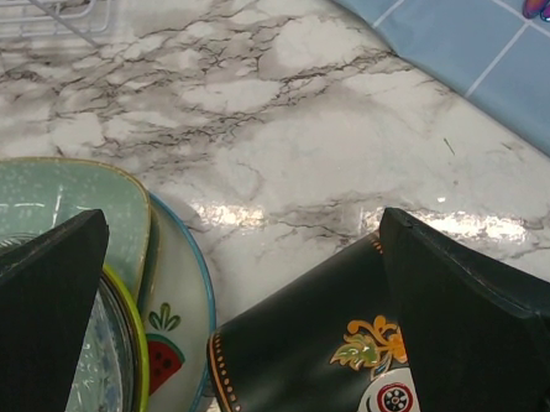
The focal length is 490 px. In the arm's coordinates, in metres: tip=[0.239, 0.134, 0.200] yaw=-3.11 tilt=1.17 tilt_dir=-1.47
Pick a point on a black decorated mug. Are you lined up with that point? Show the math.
Black decorated mug: pixel (319, 380)
Going straight down, the gripper lands at: (298, 267)
Error right in the picture: about 0.016 m
Error up in the picture: about -0.057 m
Picture right, in the arm's axes = (cos(yaw), sin(yaw)) = (cos(-3.11), sin(-3.11)) = (-1.000, -0.032)
Picture up, in the arm's axes = (-sin(yaw), cos(yaw)) = (0.032, -1.000)
Move = error right * picture right + error up * picture up = 0.016 * (-1.000, -0.032) + (-0.057) * (0.032, -1.000) = (-0.018, 0.056) m
New position = tip + move = (0.239, 0.134) + (-0.018, 0.056) = (0.221, 0.190) m
Distance to move = sqrt((-0.018)^2 + 0.056^2) = 0.059 m
Lined up (within 0.02 m)? 0.059 >= 0.02, so no
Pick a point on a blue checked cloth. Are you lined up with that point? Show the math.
Blue checked cloth: pixel (480, 20)
Going straight down, the gripper lands at: (298, 267)
Error right in the picture: about 0.136 m
Error up in the picture: about 0.168 m
Picture right, in the arm's axes = (cos(yaw), sin(yaw)) = (cos(-3.11), sin(-3.11)) = (-1.000, -0.032)
Picture up, in the arm's axes = (-sin(yaw), cos(yaw)) = (0.032, -1.000)
Move = error right * picture right + error up * picture up = 0.136 * (-1.000, -0.032) + 0.168 * (0.032, -1.000) = (-0.131, -0.172) m
New position = tip + move = (0.239, 0.134) + (-0.131, -0.172) = (0.108, -0.038) m
Distance to move = sqrt((-0.131)^2 + (-0.172)^2) = 0.216 m
Lined up (within 0.02 m)? 0.216 >= 0.02, so no
